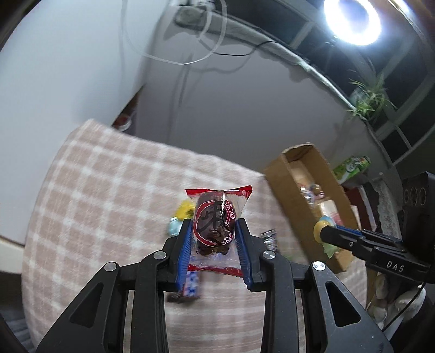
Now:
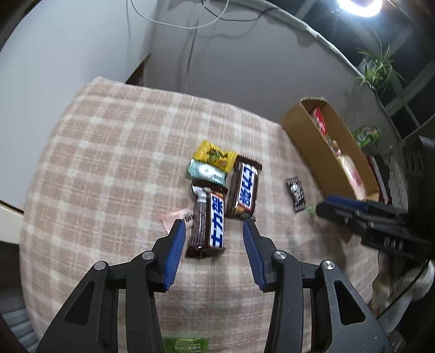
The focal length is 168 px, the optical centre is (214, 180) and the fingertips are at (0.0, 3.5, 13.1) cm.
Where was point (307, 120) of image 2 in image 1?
[287, 174]
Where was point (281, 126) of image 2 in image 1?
[263, 177]
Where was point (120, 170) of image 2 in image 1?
[110, 225]
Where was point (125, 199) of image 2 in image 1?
[115, 252]
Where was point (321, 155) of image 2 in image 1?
[298, 209]
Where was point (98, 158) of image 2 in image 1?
[89, 211]
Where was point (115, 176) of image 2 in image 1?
[106, 230]
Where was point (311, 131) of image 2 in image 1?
[291, 185]
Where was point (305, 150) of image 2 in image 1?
[284, 202]
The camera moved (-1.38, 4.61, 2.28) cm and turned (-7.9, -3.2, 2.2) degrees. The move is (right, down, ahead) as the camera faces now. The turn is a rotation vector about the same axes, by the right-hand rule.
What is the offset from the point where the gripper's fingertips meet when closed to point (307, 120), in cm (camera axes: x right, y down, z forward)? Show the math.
Match in image 1: (287, 174)
Lens distortion: too large to triangulate
Estimated depth ≈ 22.5 cm
Right of the camera ≈ 14.8 cm
Down from the camera ≈ -9.6 cm
From the fingertips = (right, down, depth) - fingertips = (14.8, -9.6, 22.5) - (0.0, 3.5, 13.1) = (14.8, -13.1, 9.4) cm
Between the fingers? no
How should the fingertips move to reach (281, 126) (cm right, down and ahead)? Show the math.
Match in image 1: (263, 177)
Lens distortion: too large to triangulate
Estimated depth ≈ 28.2 cm
Right of the camera ≈ 12.5 cm
Down from the camera ≈ -10.0 cm
From the fingertips = (right, down, depth) - fingertips = (12.5, -10.0, 28.2) - (0.0, 3.5, 13.1) = (12.5, -13.5, 15.1) cm
Between the fingers? no
